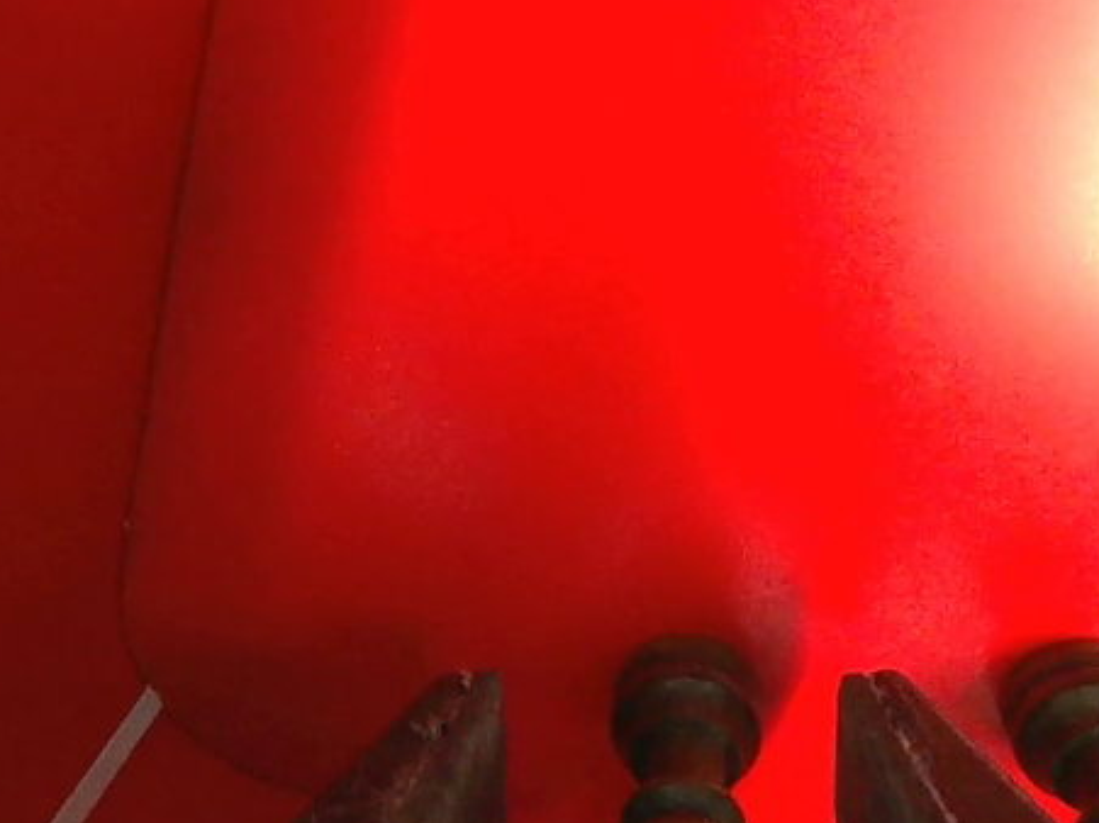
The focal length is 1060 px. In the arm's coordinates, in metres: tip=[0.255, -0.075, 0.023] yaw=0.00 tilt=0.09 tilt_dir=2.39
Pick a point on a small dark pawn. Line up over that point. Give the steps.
Small dark pawn: pixel (1085, 704)
Where the gripper would land: (673, 670)
Error right in the image ≈ 0.040 m
Error up in the image ≈ -0.003 m
Image right, in the arm's axes = (cos(yaw), sin(yaw)) = (cos(0.00), sin(0.00)) = (1.000, 0.000)
Image up, in the arm's axes = (-sin(yaw), cos(yaw)) = (0.000, 1.000)
Move = error right × image right + error up × image up = 0.040 × (1.000, 0.000) + (-0.003) × (0.000, 1.000) = (0.040, -0.003) m
New position = tip + move = (0.255, -0.075) + (0.040, -0.003) = (0.295, -0.078) m
Distance to move = √(0.040² + (-0.003)²) = 0.040 m
Lined up before the move (within 0.02 m)? 0.040 ≥ 0.02, so no
